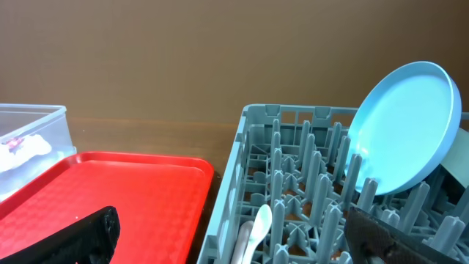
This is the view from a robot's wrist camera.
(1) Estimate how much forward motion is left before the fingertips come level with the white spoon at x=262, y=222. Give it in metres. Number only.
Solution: 0.131
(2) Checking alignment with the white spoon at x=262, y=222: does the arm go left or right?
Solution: right
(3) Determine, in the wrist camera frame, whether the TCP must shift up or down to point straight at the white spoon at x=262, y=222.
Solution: down
